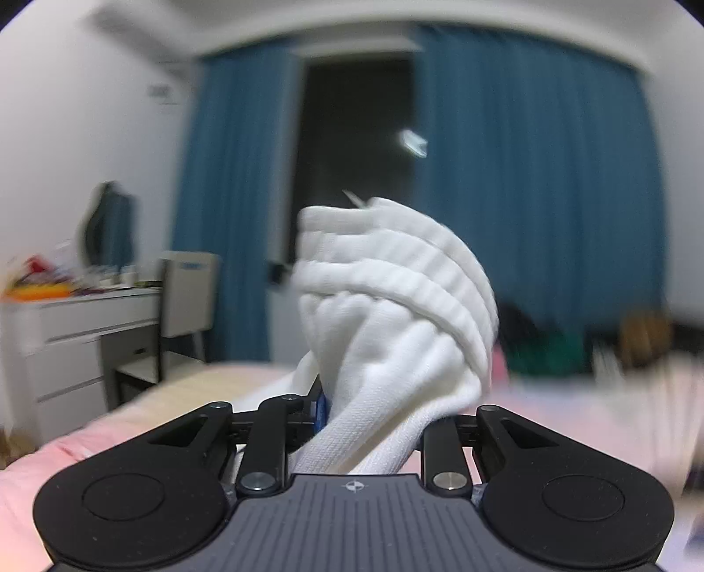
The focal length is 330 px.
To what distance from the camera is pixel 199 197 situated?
199.1 centimetres

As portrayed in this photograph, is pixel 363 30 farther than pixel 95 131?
Yes

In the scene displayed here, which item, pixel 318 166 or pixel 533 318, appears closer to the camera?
pixel 533 318

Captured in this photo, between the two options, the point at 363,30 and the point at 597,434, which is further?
the point at 363,30

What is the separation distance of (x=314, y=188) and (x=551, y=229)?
1.451 meters

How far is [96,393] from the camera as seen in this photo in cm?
108.2

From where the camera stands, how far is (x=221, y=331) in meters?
2.000

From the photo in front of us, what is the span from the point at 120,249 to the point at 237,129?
1.088 metres

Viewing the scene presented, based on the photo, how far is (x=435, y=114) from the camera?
1.588 metres

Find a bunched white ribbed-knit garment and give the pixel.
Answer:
(396,317)

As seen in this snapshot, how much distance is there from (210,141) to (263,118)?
16.98 inches

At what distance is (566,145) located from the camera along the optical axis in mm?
1426

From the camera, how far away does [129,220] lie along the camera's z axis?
64.88 inches

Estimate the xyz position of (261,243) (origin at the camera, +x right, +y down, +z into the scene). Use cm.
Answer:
(-53.7, -38.2, 189.7)

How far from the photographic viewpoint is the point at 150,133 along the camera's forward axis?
5.473ft

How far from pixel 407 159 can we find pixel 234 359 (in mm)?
1633

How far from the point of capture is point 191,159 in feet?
6.472

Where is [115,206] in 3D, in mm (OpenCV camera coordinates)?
(-1401, -601, 1516)

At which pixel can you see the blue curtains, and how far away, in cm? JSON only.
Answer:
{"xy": [528, 185], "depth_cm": 153.1}
